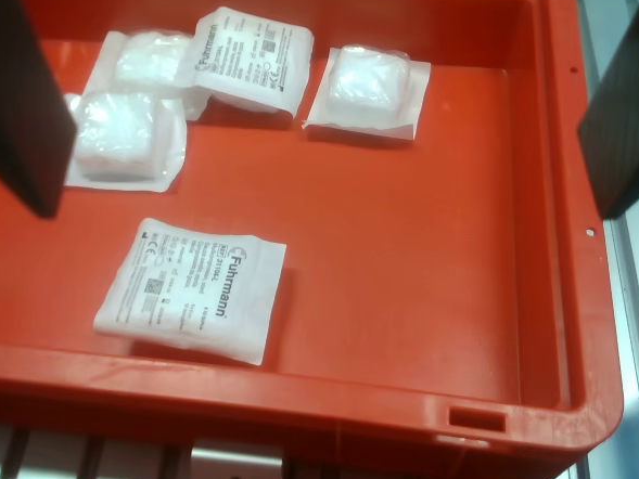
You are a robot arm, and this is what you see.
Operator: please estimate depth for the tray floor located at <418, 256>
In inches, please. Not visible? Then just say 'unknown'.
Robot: approx. 15.2 in
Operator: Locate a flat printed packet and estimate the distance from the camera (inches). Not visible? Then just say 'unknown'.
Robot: <195, 289>, 13.5 in
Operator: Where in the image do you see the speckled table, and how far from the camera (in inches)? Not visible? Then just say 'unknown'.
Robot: unknown
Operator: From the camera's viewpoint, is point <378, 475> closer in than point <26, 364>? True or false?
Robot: false
